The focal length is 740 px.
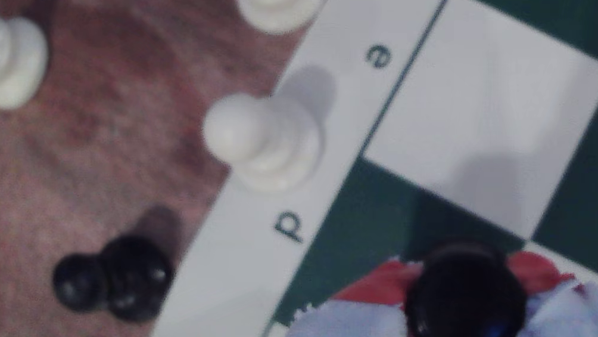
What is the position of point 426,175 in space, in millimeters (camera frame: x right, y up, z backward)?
(24, -1, -138)

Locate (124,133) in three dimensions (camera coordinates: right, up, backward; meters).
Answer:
(-0.038, 0.007, -0.153)

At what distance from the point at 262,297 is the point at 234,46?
0.051 meters

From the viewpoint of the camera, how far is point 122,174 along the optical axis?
0.152 metres

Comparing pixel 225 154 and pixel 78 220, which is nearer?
pixel 225 154

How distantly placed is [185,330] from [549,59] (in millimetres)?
91

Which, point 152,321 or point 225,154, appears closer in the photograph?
point 225,154

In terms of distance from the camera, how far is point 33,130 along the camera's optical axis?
0.159 m

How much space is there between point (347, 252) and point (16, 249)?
0.080m

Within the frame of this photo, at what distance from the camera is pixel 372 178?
140mm

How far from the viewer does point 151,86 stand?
0.500 ft

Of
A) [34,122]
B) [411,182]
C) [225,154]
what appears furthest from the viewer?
[34,122]

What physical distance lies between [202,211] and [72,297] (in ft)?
0.122

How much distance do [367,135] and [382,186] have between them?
0.40 inches

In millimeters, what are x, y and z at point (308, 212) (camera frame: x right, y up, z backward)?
(2, -9, -142)

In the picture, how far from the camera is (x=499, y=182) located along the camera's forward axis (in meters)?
0.135

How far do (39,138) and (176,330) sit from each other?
0.054m

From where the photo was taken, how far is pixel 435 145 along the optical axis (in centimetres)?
13.8

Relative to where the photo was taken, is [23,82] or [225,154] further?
[23,82]

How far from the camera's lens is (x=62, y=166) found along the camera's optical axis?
156mm

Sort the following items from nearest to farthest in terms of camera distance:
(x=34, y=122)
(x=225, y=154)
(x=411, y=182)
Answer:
(x=225, y=154) < (x=411, y=182) < (x=34, y=122)

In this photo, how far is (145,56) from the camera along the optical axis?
0.153 meters

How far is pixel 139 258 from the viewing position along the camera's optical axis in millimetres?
142
